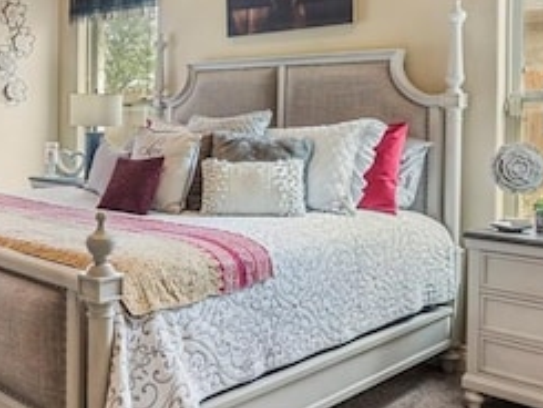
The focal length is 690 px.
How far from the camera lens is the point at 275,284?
236 centimetres

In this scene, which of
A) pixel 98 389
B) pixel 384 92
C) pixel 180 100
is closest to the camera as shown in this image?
pixel 98 389

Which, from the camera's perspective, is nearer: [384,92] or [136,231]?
[136,231]

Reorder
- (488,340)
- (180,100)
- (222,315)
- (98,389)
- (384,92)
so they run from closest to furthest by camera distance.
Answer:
(98,389), (222,315), (488,340), (384,92), (180,100)

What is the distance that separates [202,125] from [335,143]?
0.84m

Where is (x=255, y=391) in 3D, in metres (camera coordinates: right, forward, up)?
(-0.07, 2.31, -0.59)

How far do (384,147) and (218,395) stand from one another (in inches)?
66.5

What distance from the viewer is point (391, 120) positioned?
12.1ft

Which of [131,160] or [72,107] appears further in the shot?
[72,107]

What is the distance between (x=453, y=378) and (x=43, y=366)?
2.17 meters

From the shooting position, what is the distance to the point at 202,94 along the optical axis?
4.37 m

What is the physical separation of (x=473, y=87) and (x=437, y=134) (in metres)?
0.28

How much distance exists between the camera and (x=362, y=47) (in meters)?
3.89

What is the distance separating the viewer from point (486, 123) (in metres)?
3.56

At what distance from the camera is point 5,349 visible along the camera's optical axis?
2024mm

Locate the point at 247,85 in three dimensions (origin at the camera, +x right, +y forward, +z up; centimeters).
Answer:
(-16, 416, 72)

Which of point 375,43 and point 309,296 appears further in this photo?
point 375,43

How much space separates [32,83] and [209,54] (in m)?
1.64

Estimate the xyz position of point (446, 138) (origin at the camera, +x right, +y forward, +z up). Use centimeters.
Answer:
(80, 355, 33)

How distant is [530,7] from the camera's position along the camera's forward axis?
3.48 meters

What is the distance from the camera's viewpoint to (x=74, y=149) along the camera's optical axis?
5329mm

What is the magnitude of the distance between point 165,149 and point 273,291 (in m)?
1.16

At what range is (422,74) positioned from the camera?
3.71 m
